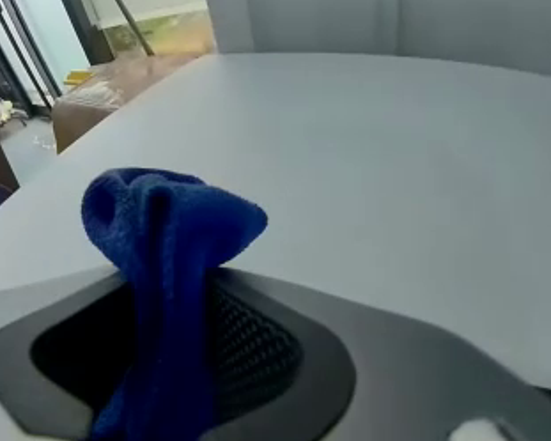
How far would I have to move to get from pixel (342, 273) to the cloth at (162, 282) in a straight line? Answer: 117 mm.
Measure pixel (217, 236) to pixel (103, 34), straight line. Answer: 1478 mm.
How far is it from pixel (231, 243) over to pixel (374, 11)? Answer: 510 mm.
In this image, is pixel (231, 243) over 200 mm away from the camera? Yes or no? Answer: No.
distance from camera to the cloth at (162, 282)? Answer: 91 mm.
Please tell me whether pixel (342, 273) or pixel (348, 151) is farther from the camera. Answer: Pixel (348, 151).
